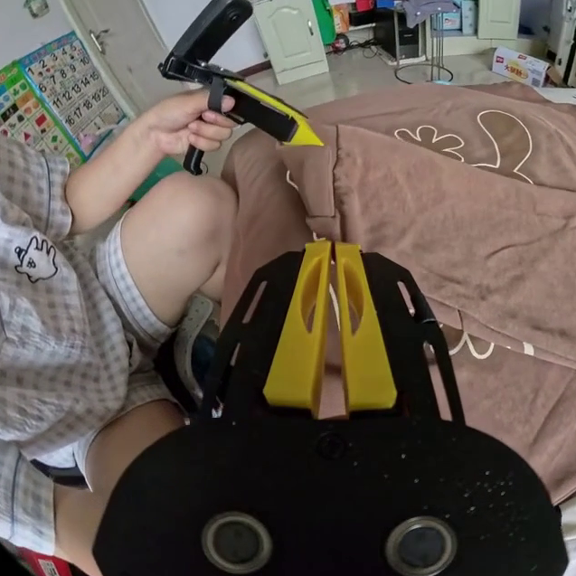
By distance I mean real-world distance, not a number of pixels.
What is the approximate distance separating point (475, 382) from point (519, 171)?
0.30 meters

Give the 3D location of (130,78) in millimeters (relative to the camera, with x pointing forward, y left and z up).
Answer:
(1300, 1260, 1454)

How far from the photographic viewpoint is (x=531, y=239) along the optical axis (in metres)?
0.20

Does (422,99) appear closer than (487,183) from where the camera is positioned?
No

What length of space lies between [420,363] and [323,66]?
7.745 ft

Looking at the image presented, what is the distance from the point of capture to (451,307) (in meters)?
0.21

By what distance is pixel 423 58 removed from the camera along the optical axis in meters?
1.27

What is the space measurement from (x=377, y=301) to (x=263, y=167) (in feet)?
1.14

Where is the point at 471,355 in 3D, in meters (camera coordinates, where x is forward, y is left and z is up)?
(0.198, -0.168, -0.070)

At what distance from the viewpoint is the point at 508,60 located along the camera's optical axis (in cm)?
86.8

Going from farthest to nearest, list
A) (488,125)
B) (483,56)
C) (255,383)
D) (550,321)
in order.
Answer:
(483,56)
(488,125)
(550,321)
(255,383)

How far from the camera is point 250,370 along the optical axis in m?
0.07

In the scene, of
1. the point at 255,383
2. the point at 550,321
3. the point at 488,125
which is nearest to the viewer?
the point at 255,383

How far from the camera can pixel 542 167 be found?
22.1cm

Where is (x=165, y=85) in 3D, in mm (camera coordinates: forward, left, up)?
(1677, 1166, 1691)

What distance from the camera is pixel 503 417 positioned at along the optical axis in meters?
0.17

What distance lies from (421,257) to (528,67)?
2.15m

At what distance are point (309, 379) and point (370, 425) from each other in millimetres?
22

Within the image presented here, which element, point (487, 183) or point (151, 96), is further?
point (151, 96)

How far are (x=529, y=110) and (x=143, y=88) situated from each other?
2349 millimetres

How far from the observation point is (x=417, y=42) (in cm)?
114.4

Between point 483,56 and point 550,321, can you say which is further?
point 483,56

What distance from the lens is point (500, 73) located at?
0.98m
